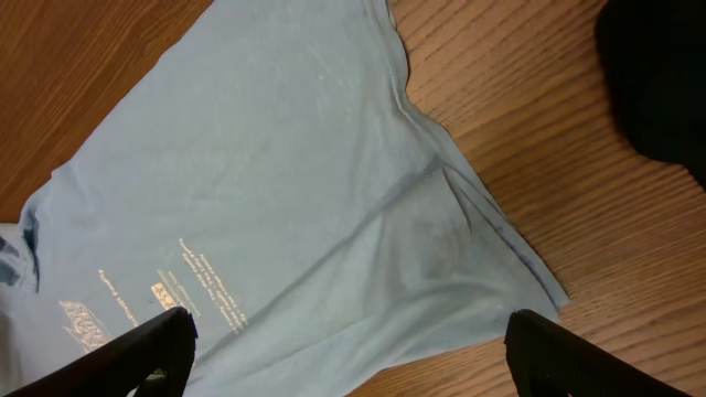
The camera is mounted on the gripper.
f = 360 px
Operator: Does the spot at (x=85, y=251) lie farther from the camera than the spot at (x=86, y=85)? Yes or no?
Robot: Yes
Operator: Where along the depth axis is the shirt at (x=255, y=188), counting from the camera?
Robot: 29.9 centimeters
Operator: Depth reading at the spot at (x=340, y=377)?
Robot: 31.5 centimeters
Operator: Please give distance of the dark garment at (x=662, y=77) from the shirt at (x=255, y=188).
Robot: 26.8 centimeters
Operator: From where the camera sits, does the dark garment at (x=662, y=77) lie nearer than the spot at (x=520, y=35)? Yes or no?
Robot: Yes
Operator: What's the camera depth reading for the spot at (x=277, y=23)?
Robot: 26.2 centimeters
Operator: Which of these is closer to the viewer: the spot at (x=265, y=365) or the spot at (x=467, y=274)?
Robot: The spot at (x=467, y=274)
